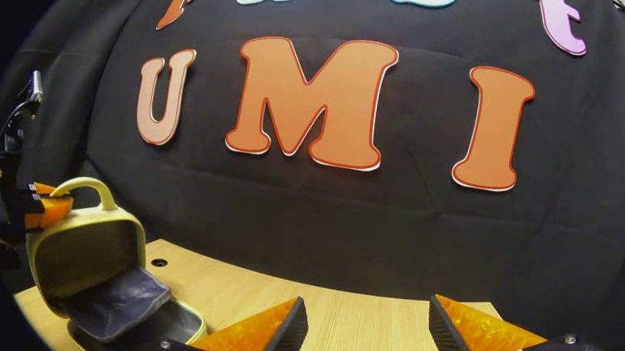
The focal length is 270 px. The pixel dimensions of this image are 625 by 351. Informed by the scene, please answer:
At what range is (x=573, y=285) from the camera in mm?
418

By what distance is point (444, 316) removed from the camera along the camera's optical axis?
0.334 ft

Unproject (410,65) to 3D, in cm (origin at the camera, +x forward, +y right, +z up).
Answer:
(47.0, 18.9, 26.3)

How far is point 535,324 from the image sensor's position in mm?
472

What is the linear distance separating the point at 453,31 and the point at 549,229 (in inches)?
23.35

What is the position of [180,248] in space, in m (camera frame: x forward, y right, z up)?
(0.774, -0.457, -0.263)

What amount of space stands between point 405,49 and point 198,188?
632 millimetres

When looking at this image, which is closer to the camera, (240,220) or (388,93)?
(388,93)

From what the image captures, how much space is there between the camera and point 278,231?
0.63 meters

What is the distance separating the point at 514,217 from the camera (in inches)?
18.21

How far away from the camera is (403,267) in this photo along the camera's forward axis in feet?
1.85

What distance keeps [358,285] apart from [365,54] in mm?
620

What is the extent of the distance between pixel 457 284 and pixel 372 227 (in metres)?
0.29

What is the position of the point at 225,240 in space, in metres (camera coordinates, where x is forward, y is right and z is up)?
(0.688, -0.251, -0.198)

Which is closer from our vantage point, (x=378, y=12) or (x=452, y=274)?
(x=378, y=12)

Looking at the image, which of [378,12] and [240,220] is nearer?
[378,12]

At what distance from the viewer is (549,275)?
0.45 m

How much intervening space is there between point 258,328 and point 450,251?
0.55m

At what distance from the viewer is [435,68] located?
0.46 meters

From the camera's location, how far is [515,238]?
0.47 m

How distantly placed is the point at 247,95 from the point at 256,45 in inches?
5.76
